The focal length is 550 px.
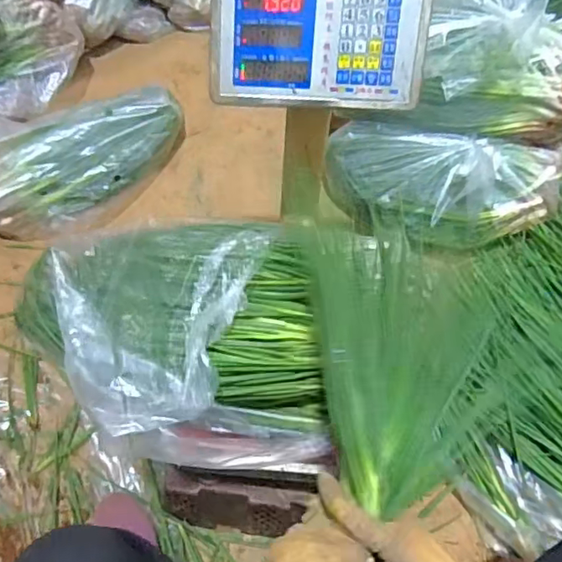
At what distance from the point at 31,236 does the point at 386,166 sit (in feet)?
2.273

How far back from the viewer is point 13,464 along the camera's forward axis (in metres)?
0.840

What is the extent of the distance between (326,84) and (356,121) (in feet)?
1.507

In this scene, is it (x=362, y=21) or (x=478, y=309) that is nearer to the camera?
(x=362, y=21)

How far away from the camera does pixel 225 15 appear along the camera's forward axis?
0.615 m

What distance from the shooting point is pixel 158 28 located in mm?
1380

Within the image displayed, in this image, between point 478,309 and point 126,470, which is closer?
point 126,470

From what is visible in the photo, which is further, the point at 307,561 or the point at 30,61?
the point at 30,61

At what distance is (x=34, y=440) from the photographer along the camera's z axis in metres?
0.860

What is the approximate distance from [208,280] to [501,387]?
519 mm

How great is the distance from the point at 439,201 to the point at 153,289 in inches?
23.44

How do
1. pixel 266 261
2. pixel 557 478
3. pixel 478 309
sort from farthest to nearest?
1. pixel 478 309
2. pixel 557 478
3. pixel 266 261

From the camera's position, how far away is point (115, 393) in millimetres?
502

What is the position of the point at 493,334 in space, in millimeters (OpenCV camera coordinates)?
(338, 87, 910)

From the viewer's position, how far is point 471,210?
97.5 centimetres

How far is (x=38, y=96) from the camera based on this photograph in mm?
1193

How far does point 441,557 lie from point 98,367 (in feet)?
1.104

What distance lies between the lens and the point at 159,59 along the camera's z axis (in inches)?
51.29

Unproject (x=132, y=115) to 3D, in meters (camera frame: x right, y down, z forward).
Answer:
(-0.301, -0.330, 1.097)

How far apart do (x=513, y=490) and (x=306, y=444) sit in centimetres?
46.1

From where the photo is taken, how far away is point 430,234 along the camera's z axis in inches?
38.86

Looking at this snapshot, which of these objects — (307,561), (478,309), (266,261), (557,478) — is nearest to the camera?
(307,561)

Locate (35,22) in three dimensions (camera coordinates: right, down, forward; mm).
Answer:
(-516, -540, 1138)
